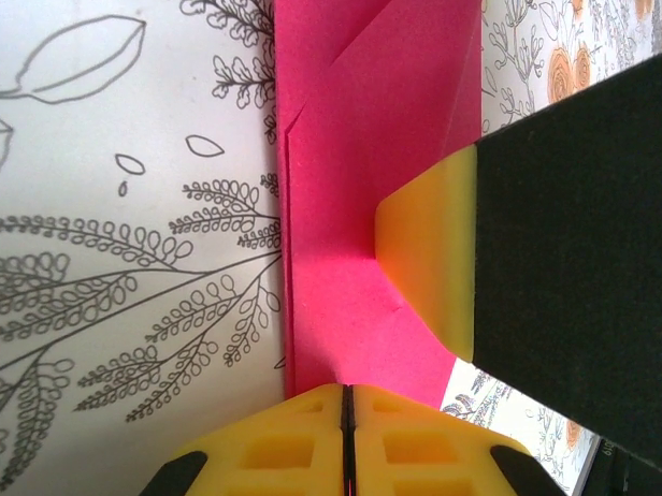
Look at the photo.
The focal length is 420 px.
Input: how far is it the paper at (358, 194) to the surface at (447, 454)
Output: around 5.7 centimeters
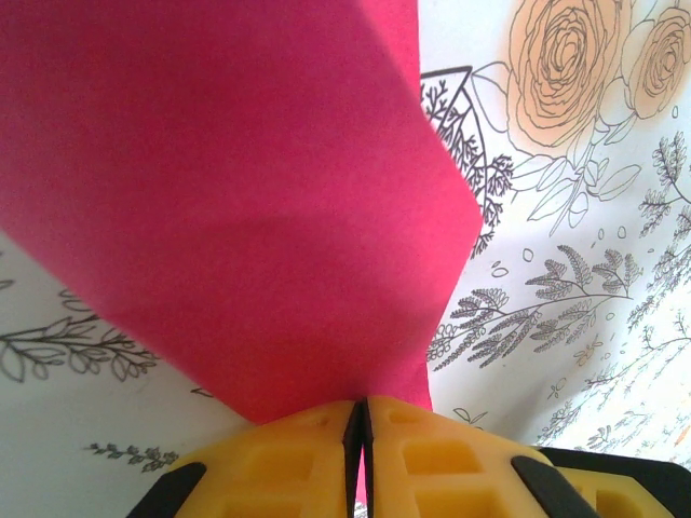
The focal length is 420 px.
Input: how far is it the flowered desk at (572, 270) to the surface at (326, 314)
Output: around 8.5 centimeters
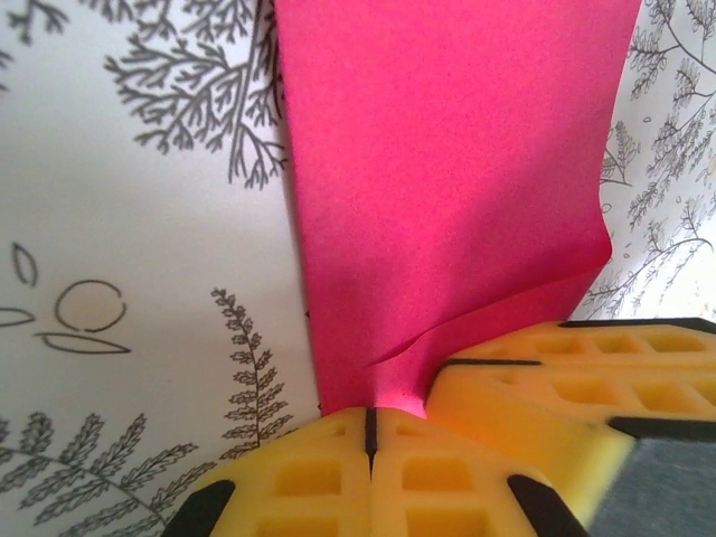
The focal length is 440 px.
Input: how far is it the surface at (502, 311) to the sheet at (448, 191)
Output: around 4.0 centimeters
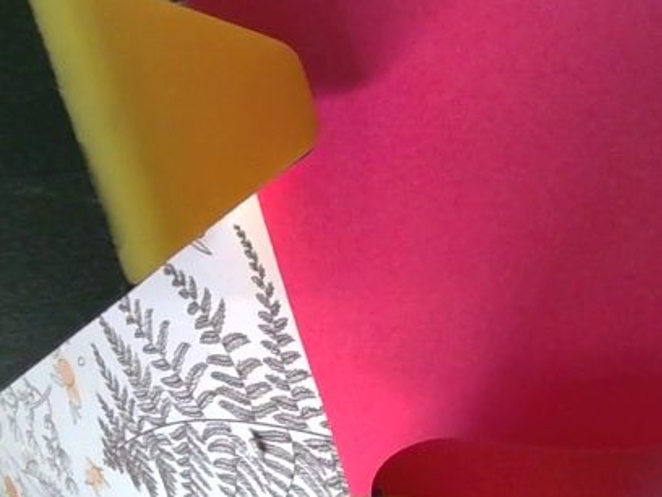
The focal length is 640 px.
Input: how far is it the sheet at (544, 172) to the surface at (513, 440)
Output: around 4.4 centimeters
